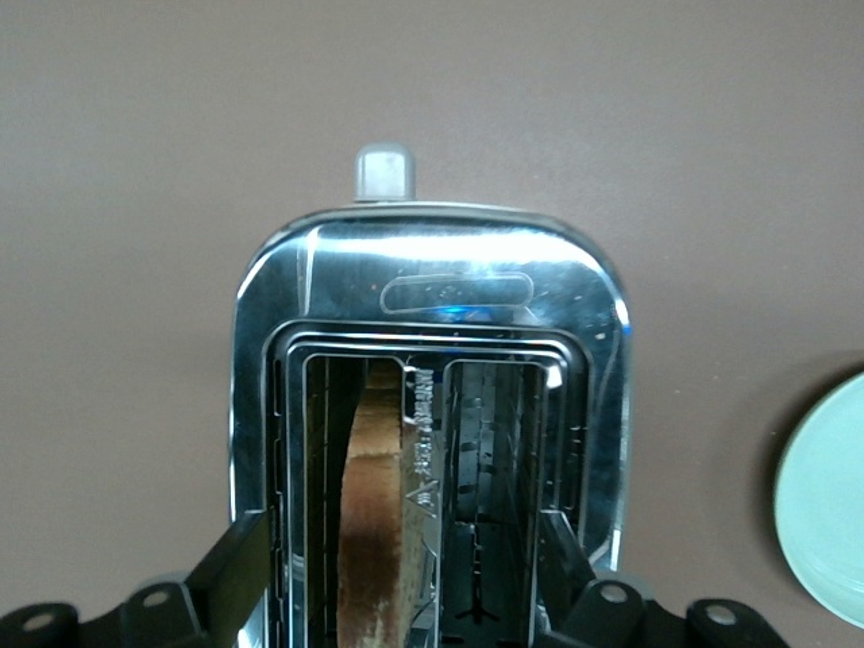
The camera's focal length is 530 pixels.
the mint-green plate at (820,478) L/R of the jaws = Right.
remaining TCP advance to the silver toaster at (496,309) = 1.0 inches.
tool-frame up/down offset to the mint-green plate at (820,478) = 2.3 inches down.
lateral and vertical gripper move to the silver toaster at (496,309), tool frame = 1.2 inches right and 2.6 inches up.
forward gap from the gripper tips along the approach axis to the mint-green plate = 7.6 inches.
